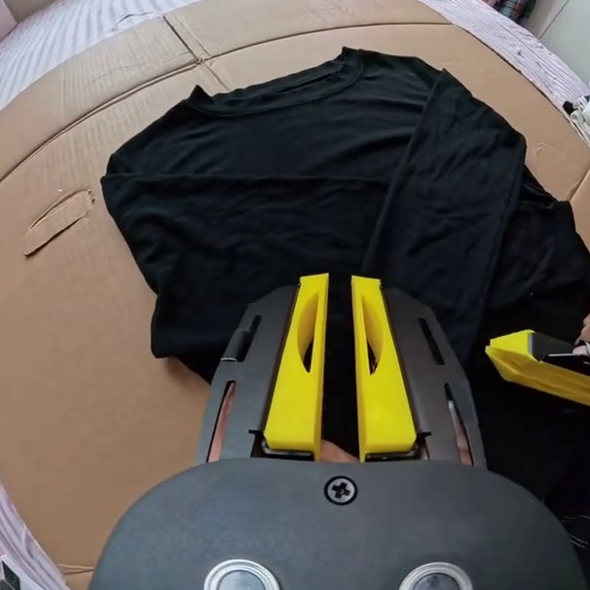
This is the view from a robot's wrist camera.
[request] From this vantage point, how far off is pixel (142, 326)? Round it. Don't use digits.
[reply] thirty centimetres
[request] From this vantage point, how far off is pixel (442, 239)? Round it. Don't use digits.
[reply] thirty-two centimetres
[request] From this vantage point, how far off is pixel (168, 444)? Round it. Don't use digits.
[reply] twenty-seven centimetres
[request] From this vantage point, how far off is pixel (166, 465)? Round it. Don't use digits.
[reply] twenty-six centimetres
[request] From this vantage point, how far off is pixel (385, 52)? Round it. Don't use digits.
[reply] forty-six centimetres
